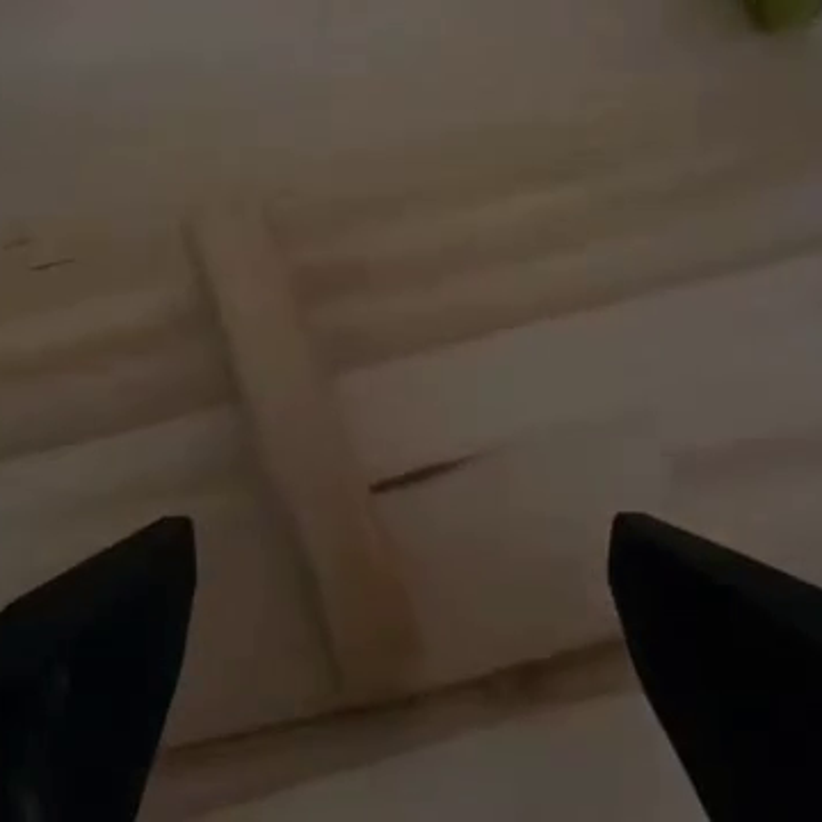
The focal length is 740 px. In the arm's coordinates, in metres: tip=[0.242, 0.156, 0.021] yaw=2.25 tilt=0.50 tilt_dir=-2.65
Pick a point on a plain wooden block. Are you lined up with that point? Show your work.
Plain wooden block: pixel (311, 494)
Where the gripper would land: (379, 543)
Offset right in the picture ≈ -0.012 m
Offset up in the picture ≈ 0.009 m
Picture right, in the arm's axes = (cos(yaw), sin(yaw)) = (cos(2.25), sin(2.25)) = (-0.628, 0.778)
Picture up, in the arm's axes = (-sin(yaw), cos(yaw)) = (-0.778, -0.628)
Move = offset right × picture right + offset up × picture up = -0.012 × (-0.628, 0.778) + 0.009 × (-0.778, -0.628) = (0.001, -0.015) m
Goal = tip + move = (0.242, 0.156) + (0.001, -0.015) = (0.243, 0.141) m
Distance to move = √(0.001² + (-0.015)²) = 0.015 m
Lined up (within 0.02 m)? 0.015 < 0.02, so yes
